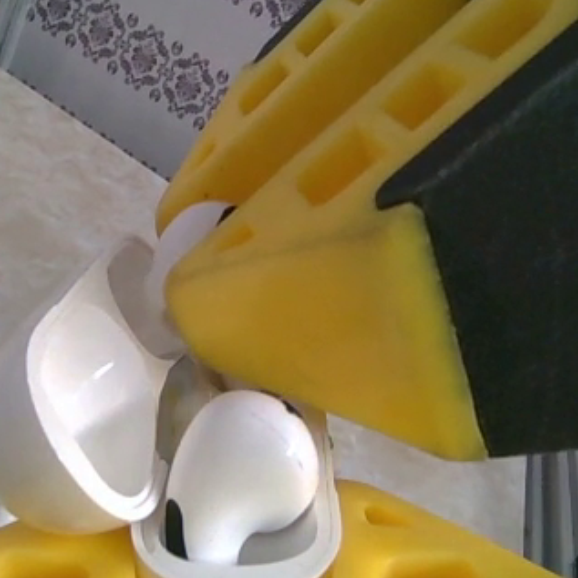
How wide is the earbud at (245,467) where the fingers would close on it?
1.4 centimeters
Depth estimate for the earbud at (245,467), please.
1. 7.0 centimeters
2. 14.5 centimeters
1
